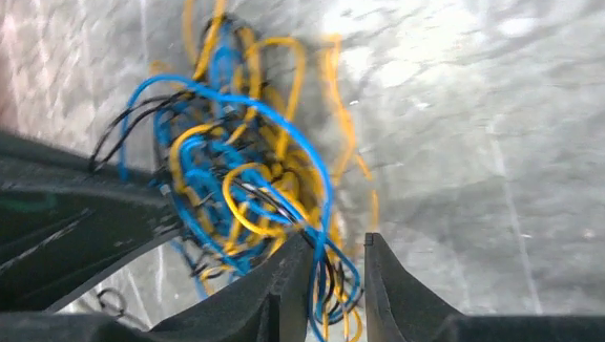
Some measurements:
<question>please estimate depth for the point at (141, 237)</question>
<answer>Approximately 17.5 centimetres.</answer>
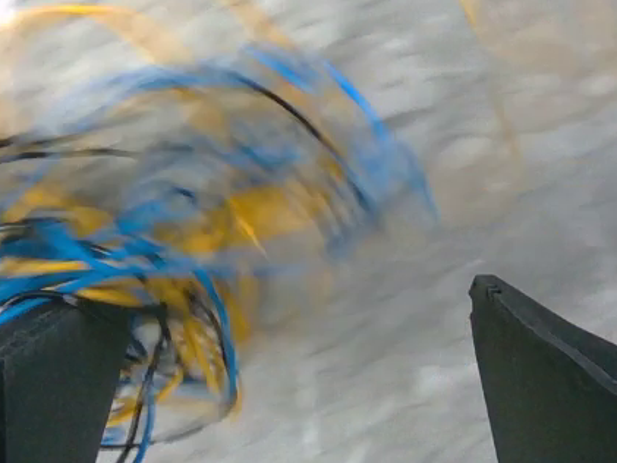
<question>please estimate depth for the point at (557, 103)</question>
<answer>Approximately 16.0 centimetres.</answer>
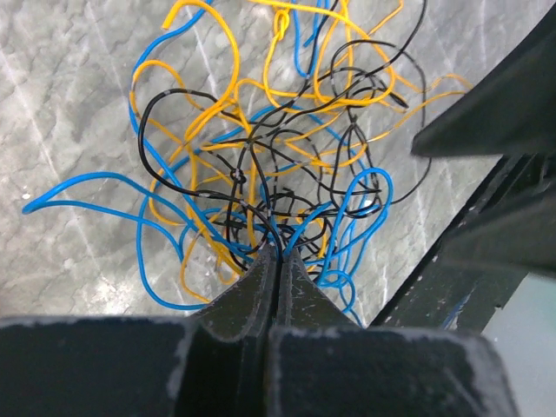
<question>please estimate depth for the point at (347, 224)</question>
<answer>Approximately 23.7 centimetres.</answer>
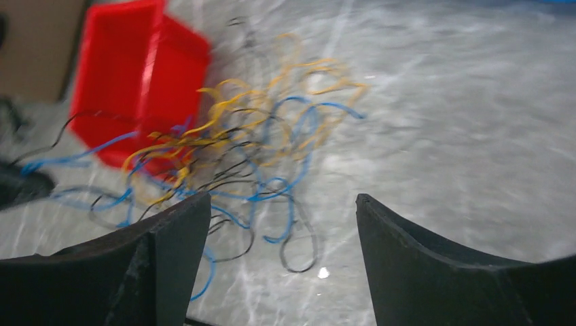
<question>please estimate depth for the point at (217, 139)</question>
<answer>Approximately 33.0 centimetres.</answer>
